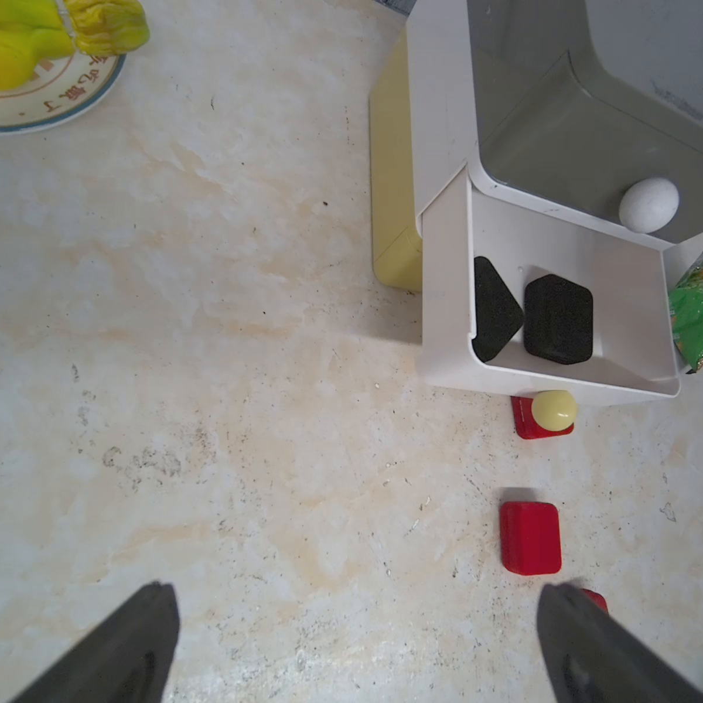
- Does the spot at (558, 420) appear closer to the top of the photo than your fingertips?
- yes
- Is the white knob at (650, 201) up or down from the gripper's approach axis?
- up
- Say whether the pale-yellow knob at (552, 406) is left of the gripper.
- no
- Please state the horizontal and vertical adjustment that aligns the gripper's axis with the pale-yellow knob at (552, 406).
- 14.5 cm right, then 5.6 cm down
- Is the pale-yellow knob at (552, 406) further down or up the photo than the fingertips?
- up
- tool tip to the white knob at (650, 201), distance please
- approx. 25.9 cm
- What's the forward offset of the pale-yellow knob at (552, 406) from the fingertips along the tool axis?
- approx. 17.4 cm
